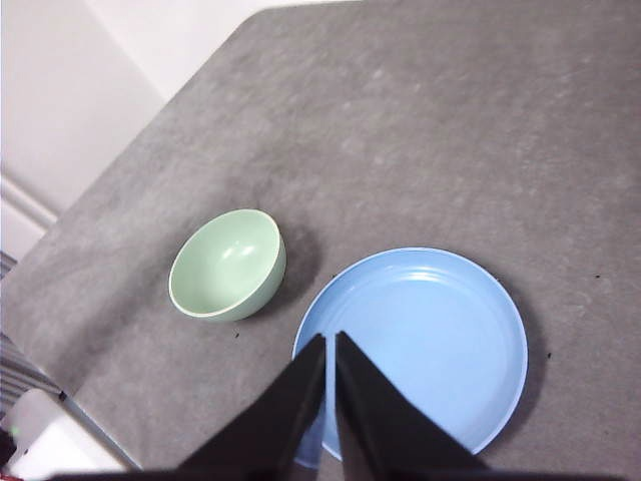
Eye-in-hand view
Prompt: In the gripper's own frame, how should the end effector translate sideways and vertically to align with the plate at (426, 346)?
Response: right by 8.6 cm / down by 16.0 cm

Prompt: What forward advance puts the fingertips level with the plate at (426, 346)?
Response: 23.3 cm

